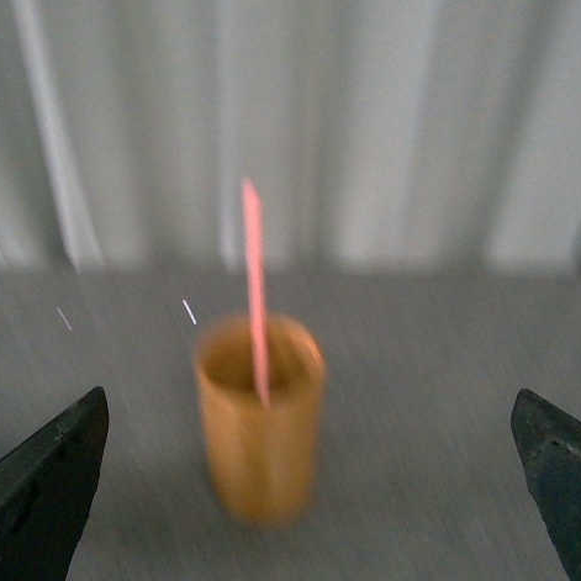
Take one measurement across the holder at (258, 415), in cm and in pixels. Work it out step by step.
Real size ≈ 7.6 cm
Edges: (201, 418), (318, 418)
Size in pixels = 318 - 201 = 117 px
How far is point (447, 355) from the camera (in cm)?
49.7
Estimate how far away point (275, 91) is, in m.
0.500
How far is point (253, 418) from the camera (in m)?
0.288
